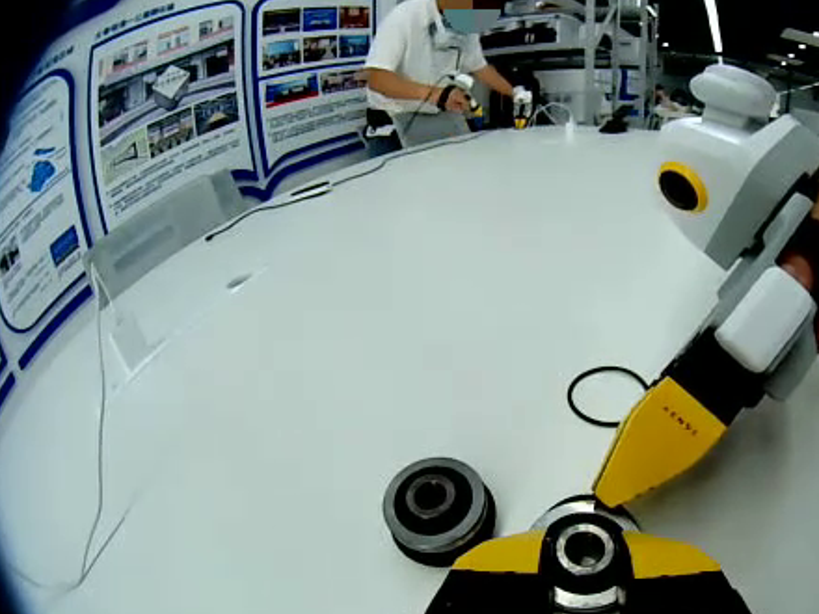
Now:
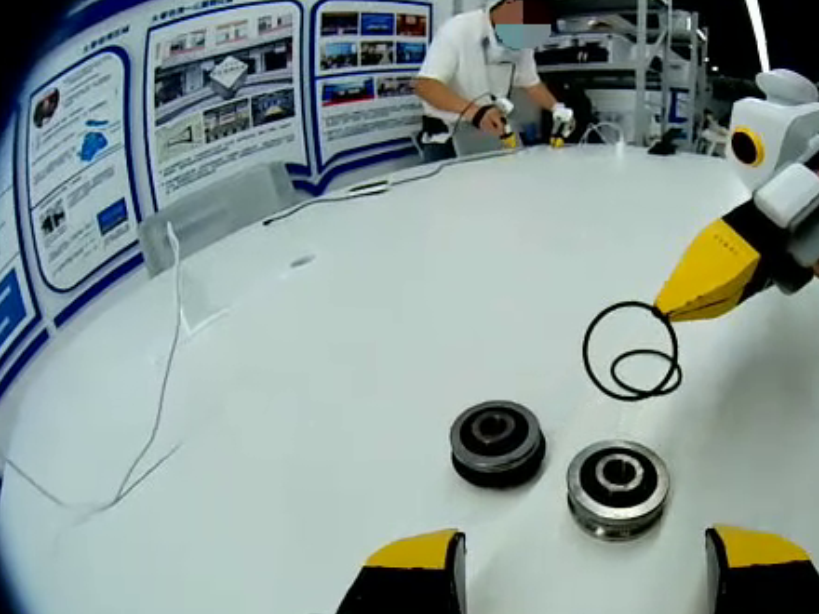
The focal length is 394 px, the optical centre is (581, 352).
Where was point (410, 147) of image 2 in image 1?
[356, 142]
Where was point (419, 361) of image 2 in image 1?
[351, 401]
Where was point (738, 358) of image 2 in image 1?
hidden
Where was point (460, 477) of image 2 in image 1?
[402, 553]
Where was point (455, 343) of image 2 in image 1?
[389, 374]
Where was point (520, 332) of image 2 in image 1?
[461, 354]
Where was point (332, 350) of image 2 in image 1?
[262, 391]
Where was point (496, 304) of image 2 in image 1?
[434, 319]
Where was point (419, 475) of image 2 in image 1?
[359, 549]
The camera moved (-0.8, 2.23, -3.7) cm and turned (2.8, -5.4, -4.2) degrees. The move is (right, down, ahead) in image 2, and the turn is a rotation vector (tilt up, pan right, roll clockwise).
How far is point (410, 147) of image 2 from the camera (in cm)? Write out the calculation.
Match in image 1: (356, 142)
Lens distortion: too large to triangulate
Depth by eye ≈ 226.2 cm
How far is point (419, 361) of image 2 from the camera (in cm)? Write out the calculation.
Match in image 1: (351, 401)
Lens distortion: too large to triangulate
Depth by eye ≈ 24.4 cm
